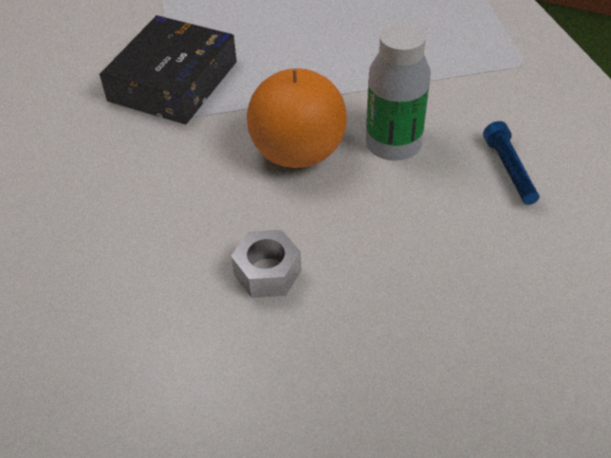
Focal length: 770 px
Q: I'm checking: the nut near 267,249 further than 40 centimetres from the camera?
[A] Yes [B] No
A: A
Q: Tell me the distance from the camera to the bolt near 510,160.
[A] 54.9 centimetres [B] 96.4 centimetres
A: A
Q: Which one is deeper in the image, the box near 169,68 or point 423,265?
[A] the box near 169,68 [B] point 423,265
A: A
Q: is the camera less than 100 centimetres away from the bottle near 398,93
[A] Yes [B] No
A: A
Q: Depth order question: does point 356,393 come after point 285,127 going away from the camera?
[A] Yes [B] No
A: B
